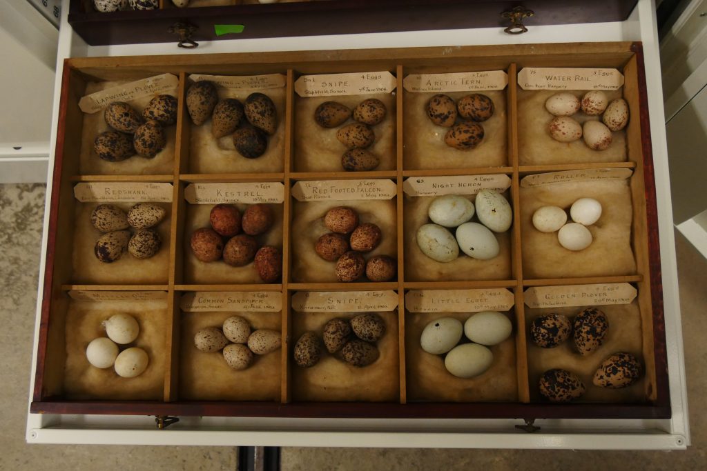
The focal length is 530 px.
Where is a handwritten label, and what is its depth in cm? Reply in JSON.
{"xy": [569, 78], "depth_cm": 56.7}
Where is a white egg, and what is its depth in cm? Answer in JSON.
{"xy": [488, 327], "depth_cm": 52.8}
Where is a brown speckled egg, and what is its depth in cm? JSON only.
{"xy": [618, 372], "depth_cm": 51.2}
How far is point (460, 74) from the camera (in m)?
0.58
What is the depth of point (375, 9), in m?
0.55
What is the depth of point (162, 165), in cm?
59.3
